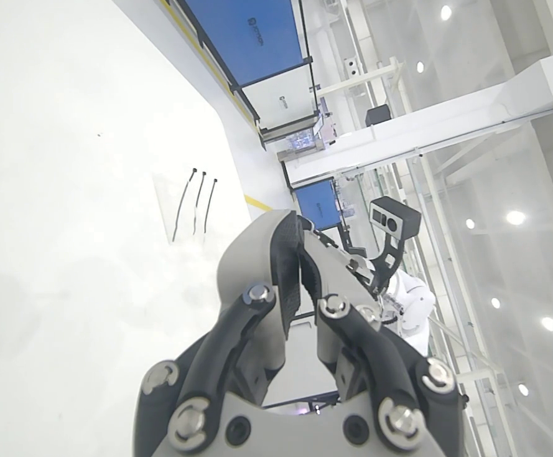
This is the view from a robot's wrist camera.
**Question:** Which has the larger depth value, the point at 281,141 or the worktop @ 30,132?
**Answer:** The point at 281,141

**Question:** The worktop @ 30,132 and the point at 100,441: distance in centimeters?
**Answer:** Approximately 23.1 cm

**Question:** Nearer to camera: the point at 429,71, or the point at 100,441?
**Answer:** The point at 100,441

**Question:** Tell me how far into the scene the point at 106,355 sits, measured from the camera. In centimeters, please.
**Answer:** Approximately 23.2 cm

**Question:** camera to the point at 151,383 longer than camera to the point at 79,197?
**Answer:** No

